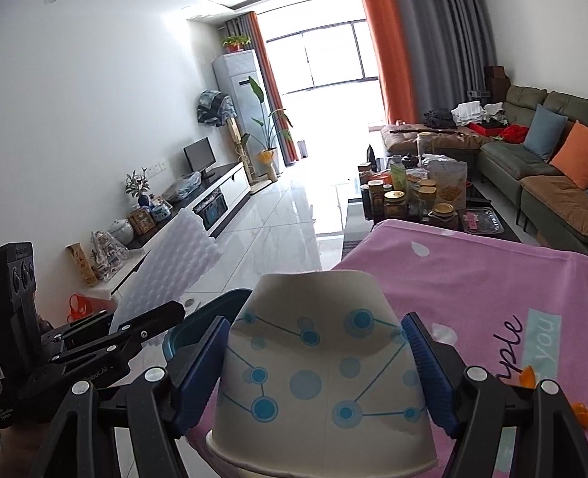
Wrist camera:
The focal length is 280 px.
The scene depth at the point at (317, 476) is 0.07 m.
The point at (351, 85) lies at a distance from the point at (517, 171) of about 3.54 m.
The scene depth at the point at (240, 30) is 2.97 m.
